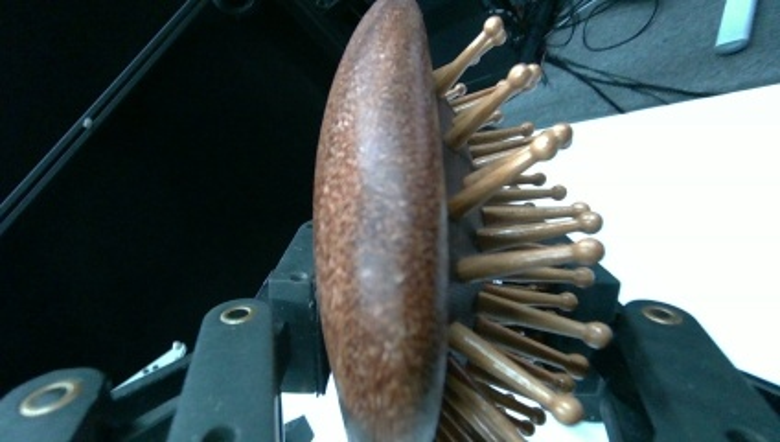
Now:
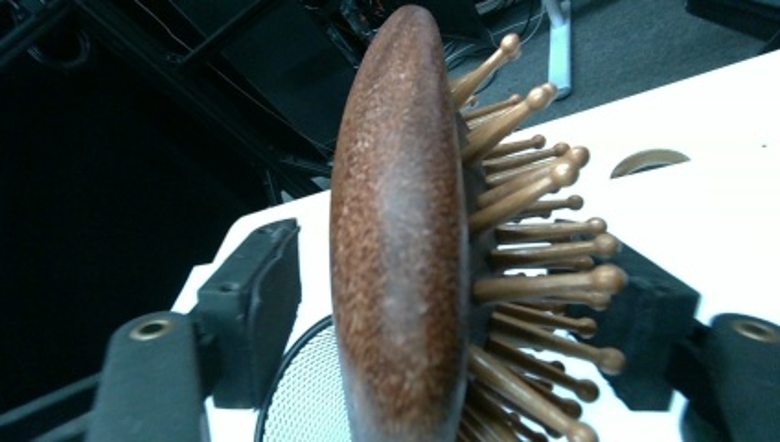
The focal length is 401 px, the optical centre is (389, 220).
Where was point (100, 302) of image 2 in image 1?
[254, 218]
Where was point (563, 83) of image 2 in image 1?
[740, 34]
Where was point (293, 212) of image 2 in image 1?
hidden
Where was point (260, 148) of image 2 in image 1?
hidden
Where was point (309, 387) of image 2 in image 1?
hidden
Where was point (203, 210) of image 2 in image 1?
hidden
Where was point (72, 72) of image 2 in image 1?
[242, 17]
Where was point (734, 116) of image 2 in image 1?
out of view
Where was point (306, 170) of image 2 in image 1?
hidden
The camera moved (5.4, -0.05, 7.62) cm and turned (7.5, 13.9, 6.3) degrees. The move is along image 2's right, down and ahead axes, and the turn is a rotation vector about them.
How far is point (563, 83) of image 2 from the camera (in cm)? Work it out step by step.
In image 1: (740, 34)
Lens distortion: small
With the camera's turn undone = (740, 34) rotated by (-7.5, -13.9, -6.3) degrees = (570, 91)
Shift in y = 91 - 83 = 8 px, too small to triangulate
Estimated depth: about 121.8 cm
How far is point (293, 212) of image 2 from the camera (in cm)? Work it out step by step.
In image 1: hidden, so can't triangulate
Estimated depth: about 52.6 cm
